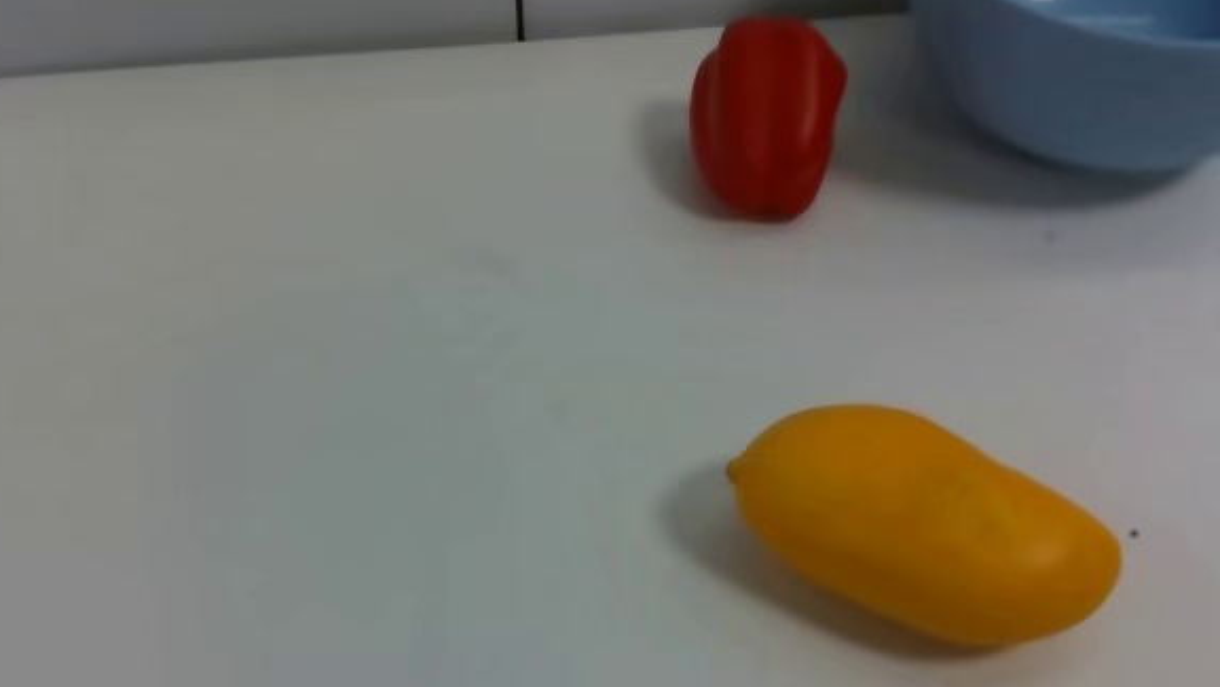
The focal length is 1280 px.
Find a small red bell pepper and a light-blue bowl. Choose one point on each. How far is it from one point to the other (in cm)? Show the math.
Small red bell pepper: at (770, 115), depth ≈ 53.3 cm
Light-blue bowl: at (1083, 64), depth ≈ 49.8 cm
Gap in the image plane ≈ 11.4 cm
Depth gap = 53.3 - 49.8 = 3.5 cm
Distance = √(gap in the image plane² + depth gap²) = √(11.4² + 3.5²) = 11.9 cm
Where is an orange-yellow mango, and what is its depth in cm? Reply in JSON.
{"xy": [925, 523], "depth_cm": 37.0}
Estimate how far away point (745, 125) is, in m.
0.536
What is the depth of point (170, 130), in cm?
60.8
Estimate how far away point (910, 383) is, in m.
0.498
